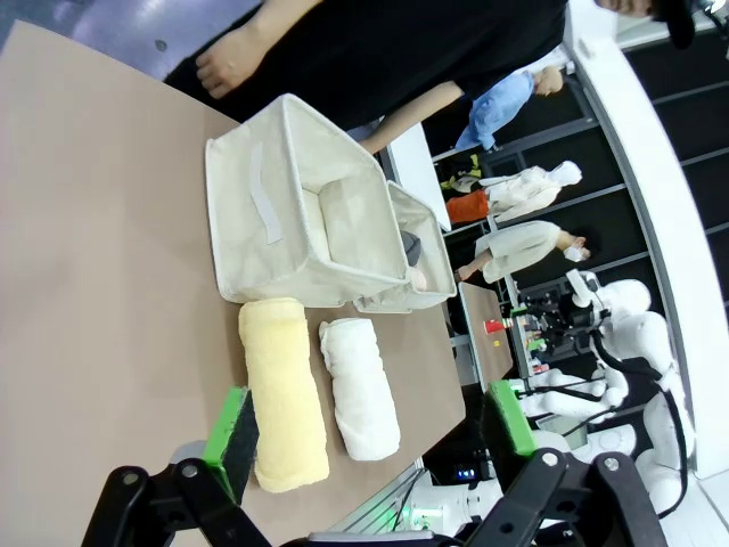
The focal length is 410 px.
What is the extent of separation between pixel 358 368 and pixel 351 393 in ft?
0.121

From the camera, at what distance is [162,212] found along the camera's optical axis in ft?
1.339

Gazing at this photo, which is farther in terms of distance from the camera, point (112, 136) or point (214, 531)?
point (112, 136)

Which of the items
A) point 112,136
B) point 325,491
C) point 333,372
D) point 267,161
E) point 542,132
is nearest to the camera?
point 112,136

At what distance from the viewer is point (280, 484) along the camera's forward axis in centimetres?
38.4

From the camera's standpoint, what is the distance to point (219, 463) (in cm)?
10.0

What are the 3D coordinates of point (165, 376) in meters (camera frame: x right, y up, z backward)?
(-0.189, -0.092, -0.356)

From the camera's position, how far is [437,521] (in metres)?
0.938

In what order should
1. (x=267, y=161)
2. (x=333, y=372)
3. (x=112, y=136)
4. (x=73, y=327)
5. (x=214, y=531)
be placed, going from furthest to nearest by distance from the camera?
(x=333, y=372), (x=267, y=161), (x=112, y=136), (x=73, y=327), (x=214, y=531)

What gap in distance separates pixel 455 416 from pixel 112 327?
0.951 metres

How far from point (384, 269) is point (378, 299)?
90 millimetres

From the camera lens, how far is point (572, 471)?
3.64 inches

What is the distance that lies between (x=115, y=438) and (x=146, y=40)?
1827mm

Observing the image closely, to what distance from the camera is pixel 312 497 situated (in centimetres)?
48.3

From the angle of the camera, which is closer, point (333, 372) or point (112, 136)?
point (112, 136)

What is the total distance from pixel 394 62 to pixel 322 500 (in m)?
0.701

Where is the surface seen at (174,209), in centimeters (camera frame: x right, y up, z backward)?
(-21.1, 7.9, -42.6)

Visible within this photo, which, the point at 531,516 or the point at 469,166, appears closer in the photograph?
the point at 531,516

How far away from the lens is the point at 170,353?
1.211ft

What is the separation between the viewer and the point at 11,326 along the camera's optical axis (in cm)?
23.1

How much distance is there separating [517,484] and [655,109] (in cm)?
511.2

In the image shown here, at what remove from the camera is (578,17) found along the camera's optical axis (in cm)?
329.4

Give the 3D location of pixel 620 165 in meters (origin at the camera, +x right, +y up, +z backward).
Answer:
(2.830, 1.261, -3.837)
